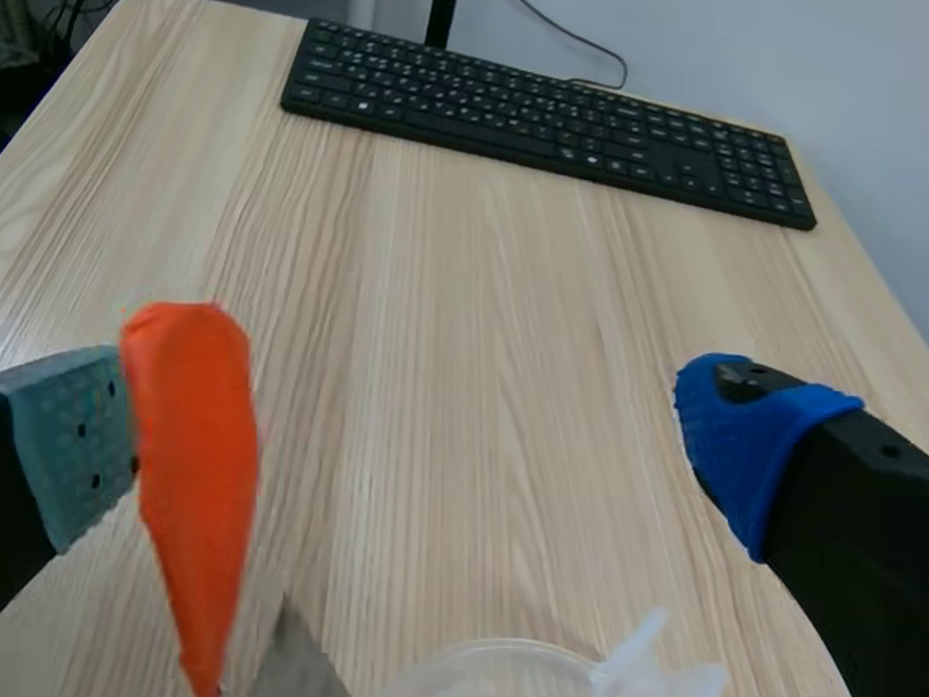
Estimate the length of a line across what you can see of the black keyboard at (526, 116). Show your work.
True size ≈ 41.6 cm
Endpoints: (292, 63), (803, 180)
Size in pixels = √((803 - 292)² + (180 - 63)²) = 524 px
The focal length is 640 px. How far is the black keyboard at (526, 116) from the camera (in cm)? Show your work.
Distance = focal length · true size / size in pixels = 640 · 41.6 / 524 = 50.8 cm
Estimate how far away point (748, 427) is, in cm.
9.4
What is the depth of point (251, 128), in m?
0.42
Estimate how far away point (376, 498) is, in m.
0.27
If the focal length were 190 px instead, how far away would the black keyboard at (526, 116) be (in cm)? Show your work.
Distance = focal length · true size / size in pixels = 190 · 41.6 / 524 = 15.1 cm
